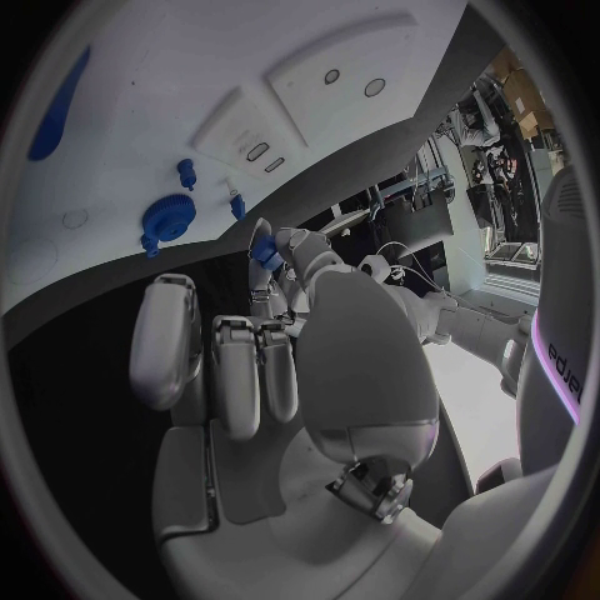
### Distance of the blue gear @ (163, 216) from the lens?
12.8 centimetres

### How far is pixel (225, 148) from where the picture was taken?
10.8 centimetres

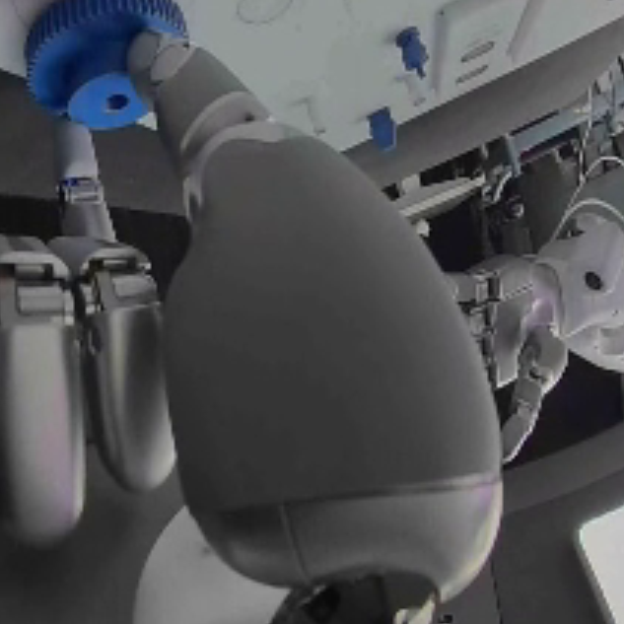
### Distance of pixel (267, 10) from the lens?
13.4 centimetres

### How far is pixel (521, 143) from where the picture was taken?
129.9 centimetres

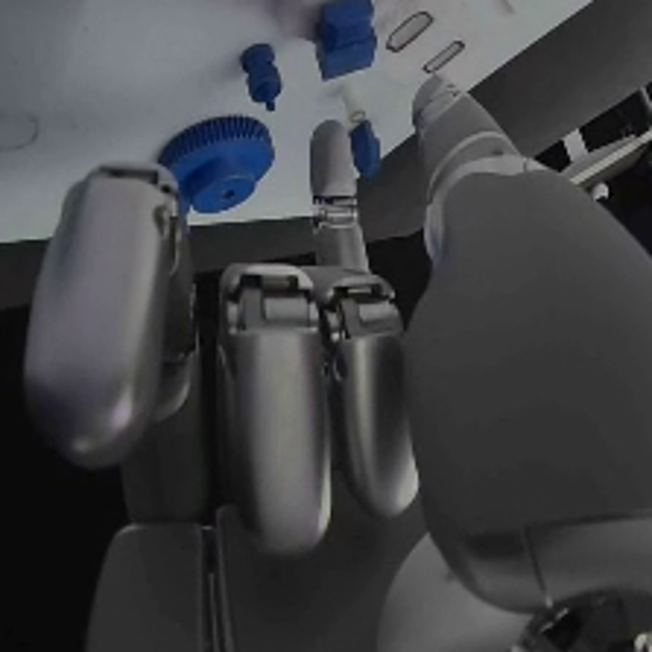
### Distance of the blue gear @ (206, 159) from the lens?
17.8 centimetres

### How far is pixel (583, 27) from where the picture was taken?
20.5 centimetres

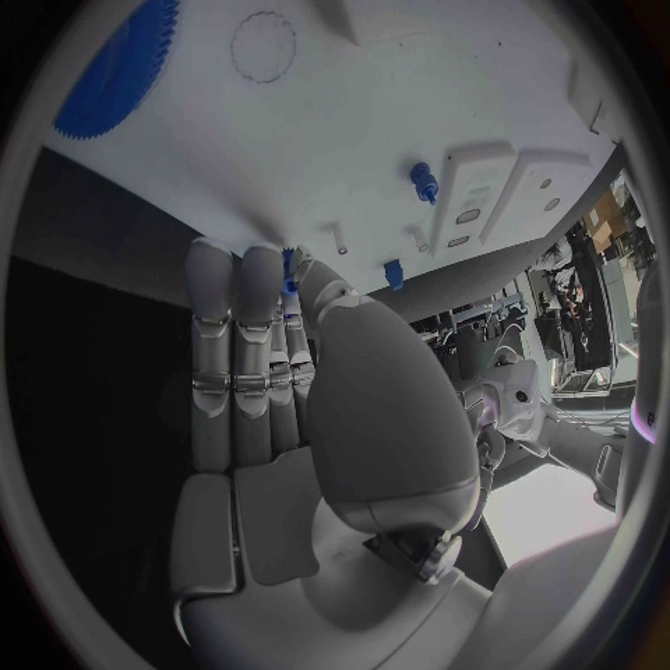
### Distance of the board @ (351, 127) from the lens?
6.7 centimetres

### How far is pixel (434, 339) from where the picture was taken?
148.1 centimetres

